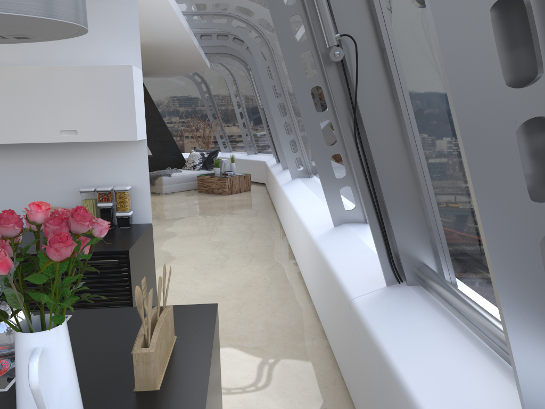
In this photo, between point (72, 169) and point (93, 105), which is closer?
point (93, 105)

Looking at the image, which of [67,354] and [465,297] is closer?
[67,354]

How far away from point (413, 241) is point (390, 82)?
0.84 m

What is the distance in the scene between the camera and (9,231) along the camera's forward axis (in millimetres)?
1092

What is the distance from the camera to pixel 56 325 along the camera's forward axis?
121cm

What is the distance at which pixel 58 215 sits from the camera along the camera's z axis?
1.10 meters

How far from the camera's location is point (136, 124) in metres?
3.29

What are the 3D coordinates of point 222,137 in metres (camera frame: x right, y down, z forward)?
(-1.53, -2.03, 14.33)

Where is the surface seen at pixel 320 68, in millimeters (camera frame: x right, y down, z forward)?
(400, -1129, 3919)

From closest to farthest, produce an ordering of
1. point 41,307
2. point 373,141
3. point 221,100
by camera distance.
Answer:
point 41,307
point 373,141
point 221,100

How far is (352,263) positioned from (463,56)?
2197 mm

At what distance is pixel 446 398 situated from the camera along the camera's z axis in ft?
5.42

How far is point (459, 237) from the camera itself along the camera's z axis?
2.21 m

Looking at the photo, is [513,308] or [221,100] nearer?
[513,308]

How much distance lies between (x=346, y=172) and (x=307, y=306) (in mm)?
1239

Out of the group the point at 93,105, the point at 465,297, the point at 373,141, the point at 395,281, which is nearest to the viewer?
the point at 465,297

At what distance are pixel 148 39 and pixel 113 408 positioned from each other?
676 centimetres

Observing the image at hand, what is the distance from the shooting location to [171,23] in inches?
239

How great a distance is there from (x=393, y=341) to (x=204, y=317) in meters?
0.85

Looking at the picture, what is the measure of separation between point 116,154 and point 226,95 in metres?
10.0

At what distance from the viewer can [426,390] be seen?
1724 mm

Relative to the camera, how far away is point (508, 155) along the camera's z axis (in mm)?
1172

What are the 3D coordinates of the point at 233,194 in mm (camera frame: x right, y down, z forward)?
(-890, -239, 10891)
